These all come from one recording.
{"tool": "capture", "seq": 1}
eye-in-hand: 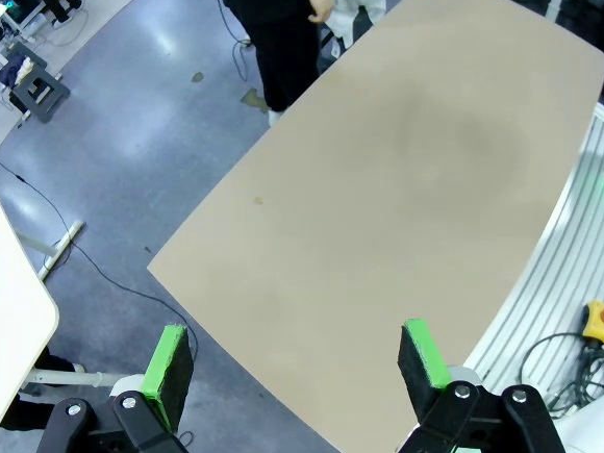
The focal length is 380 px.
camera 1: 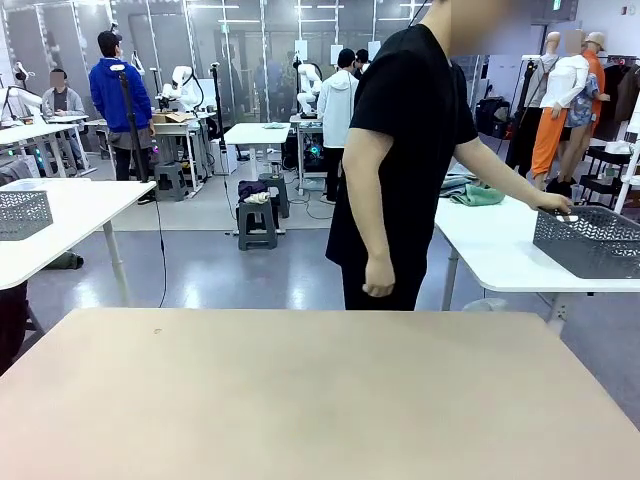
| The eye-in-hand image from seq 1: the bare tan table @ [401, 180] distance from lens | 0.72m. |
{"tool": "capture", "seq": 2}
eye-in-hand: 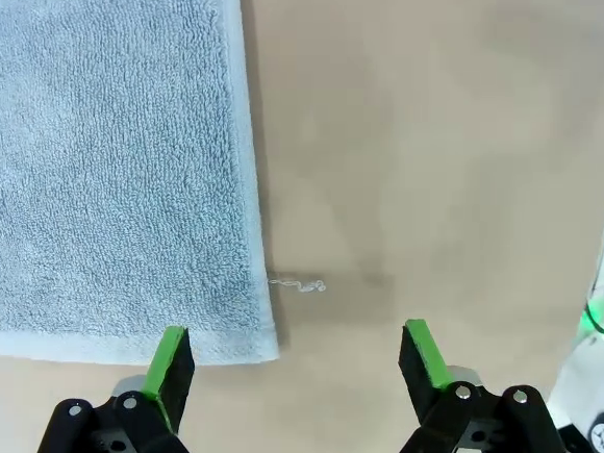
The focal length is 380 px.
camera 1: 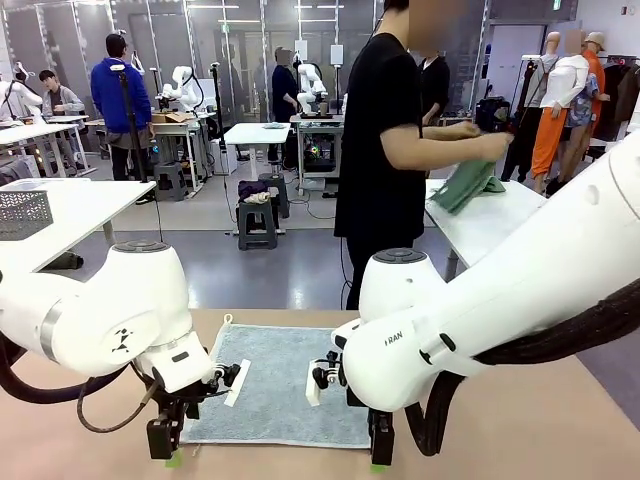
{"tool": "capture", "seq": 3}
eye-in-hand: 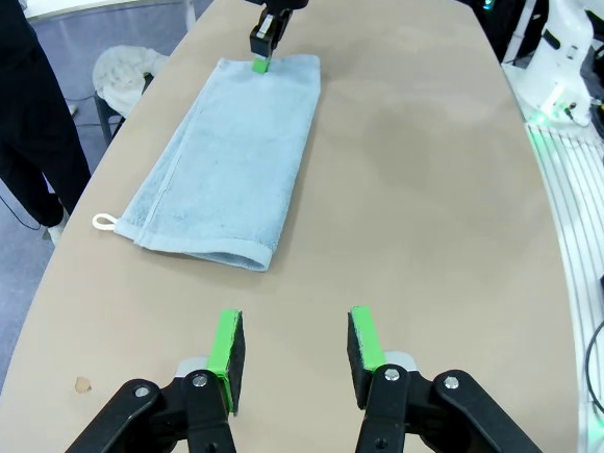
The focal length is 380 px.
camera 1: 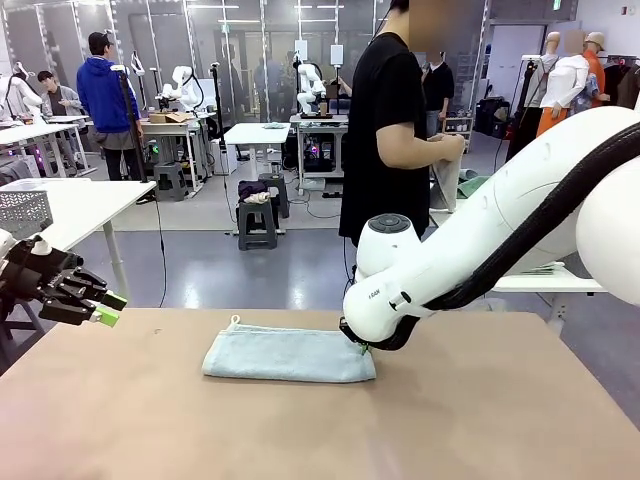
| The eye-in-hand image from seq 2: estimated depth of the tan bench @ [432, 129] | 0.14m. |
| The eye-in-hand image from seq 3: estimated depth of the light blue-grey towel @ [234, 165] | 0.44m. |
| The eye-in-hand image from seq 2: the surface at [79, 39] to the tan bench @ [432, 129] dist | 0.14m. |
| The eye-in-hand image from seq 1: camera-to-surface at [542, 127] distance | 0.71m. |
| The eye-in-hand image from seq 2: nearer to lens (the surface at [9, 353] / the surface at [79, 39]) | The surface at [79, 39]. |
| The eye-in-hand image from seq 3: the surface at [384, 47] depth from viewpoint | 0.61m. |
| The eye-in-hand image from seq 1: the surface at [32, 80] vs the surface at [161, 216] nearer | The surface at [161, 216]. |
